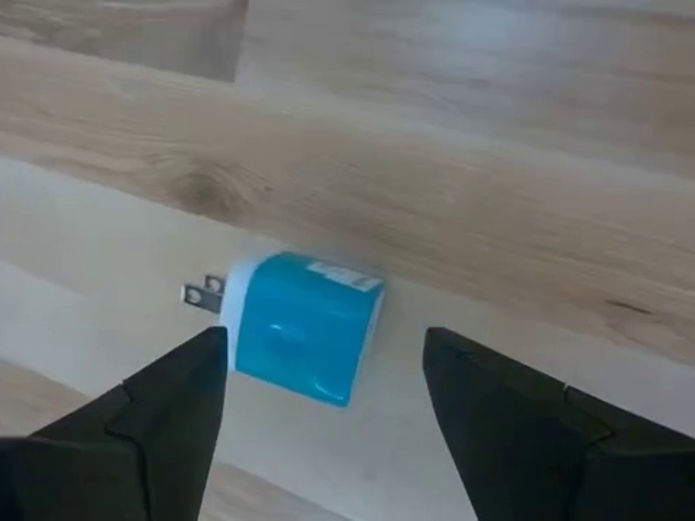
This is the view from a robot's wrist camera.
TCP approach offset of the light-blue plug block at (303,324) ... 1.3 cm
